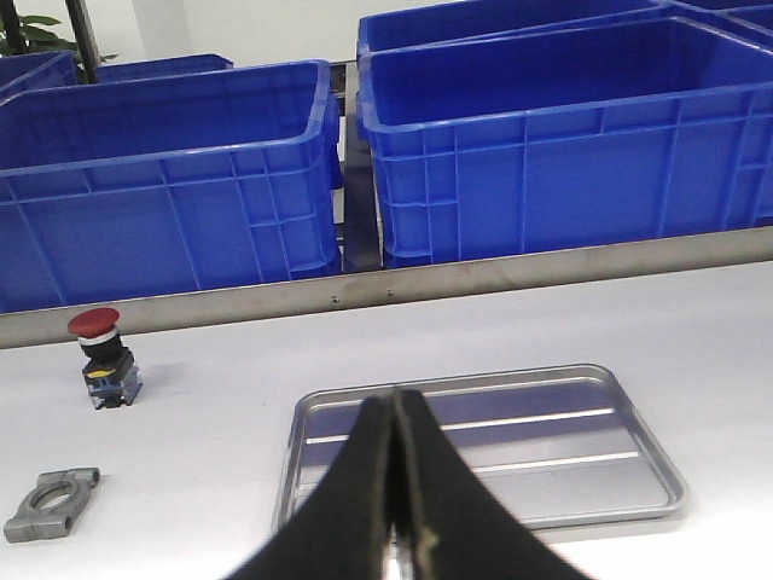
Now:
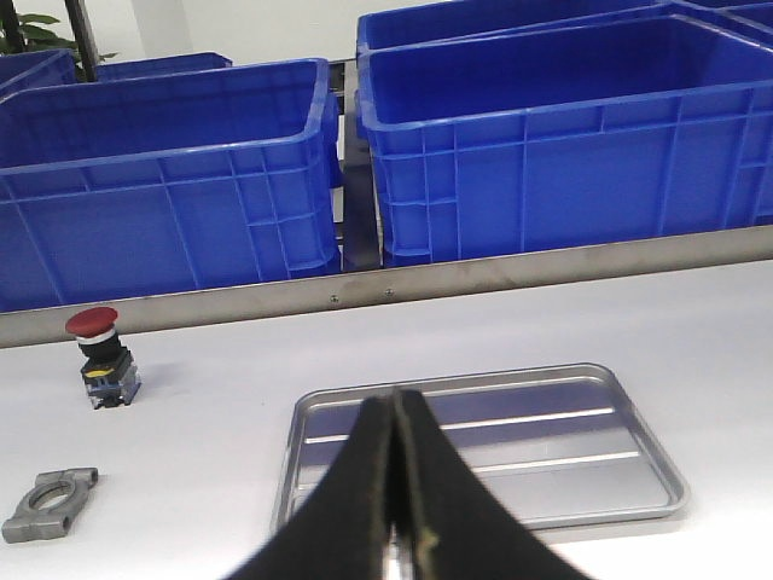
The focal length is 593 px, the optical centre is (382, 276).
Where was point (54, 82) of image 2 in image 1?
[56, 84]
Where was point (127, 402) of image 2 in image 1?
[128, 403]
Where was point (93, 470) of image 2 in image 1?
[95, 470]
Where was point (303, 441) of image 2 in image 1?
[304, 441]
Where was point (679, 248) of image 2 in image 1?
[679, 249]
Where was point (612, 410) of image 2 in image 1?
[613, 410]
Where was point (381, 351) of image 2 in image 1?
[381, 351]
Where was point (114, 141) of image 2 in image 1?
[115, 143]
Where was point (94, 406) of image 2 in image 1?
[96, 406]
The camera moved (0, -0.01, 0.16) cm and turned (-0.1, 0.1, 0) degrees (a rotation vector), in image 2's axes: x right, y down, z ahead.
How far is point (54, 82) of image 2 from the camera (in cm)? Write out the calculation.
Match in image 1: (56, 84)
Lens distortion: small
With the camera's turn undone = (56, 84) rotated by (0.1, -0.1, 0) degrees = (54, 83)
Disparity in y = 83 - 82 = 1 px, too small to triangulate
Depth ≈ 98.1 cm
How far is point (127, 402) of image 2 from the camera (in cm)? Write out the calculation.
Match in image 1: (128, 403)
Lens distortion: small
With the camera's turn undone = (128, 403) rotated by (0.1, -0.1, 0) degrees = (127, 402)
Disparity in x = 127 - 127 = 0 px, too small to triangulate
Depth ≈ 49.0 cm
